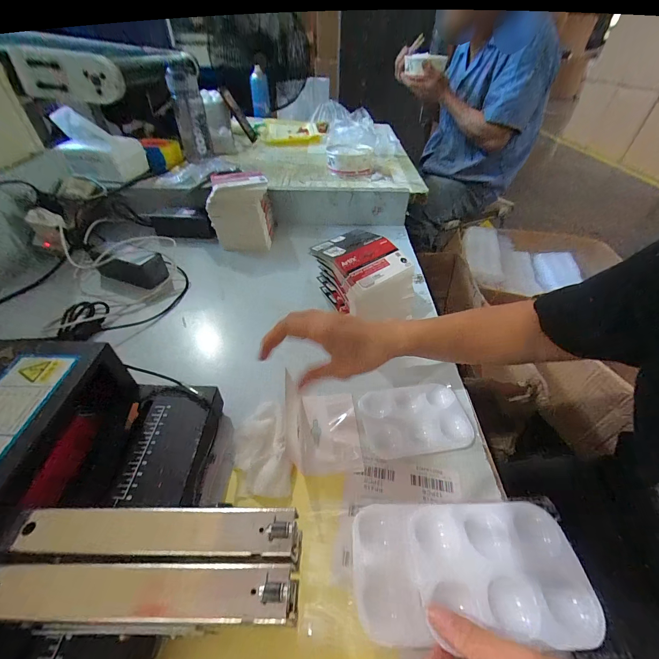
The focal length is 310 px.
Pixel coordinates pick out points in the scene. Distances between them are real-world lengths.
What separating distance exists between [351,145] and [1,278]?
0.807 meters

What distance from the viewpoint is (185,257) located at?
0.612 meters

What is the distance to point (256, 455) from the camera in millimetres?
327

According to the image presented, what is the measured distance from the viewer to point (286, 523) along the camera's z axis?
0.189 meters

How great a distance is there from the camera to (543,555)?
234mm

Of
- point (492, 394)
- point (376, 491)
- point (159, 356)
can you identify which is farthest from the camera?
point (492, 394)

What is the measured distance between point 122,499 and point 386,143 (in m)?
1.024

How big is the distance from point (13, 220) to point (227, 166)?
477mm

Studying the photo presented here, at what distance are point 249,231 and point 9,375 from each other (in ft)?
1.533

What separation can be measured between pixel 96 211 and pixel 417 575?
2.733ft

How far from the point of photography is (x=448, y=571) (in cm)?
22.5

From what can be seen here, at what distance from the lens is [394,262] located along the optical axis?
0.438m

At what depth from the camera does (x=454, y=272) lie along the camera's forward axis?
882 mm

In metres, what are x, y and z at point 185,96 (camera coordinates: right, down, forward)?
(-0.359, -0.579, 0.762)

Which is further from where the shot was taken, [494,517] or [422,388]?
[422,388]

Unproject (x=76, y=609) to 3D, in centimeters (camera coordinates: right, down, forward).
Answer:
(-14.0, 15.6, 17.0)

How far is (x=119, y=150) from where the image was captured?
71.2 centimetres

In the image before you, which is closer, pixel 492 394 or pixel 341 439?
pixel 341 439

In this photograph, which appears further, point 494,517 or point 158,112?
point 158,112

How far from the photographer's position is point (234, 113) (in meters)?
1.039

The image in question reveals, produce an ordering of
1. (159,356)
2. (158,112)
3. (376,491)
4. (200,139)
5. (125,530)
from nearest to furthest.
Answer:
(125,530), (376,491), (159,356), (200,139), (158,112)

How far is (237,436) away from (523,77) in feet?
3.652

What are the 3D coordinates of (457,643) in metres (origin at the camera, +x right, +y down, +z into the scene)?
(0.078, 0.192, 0.187)
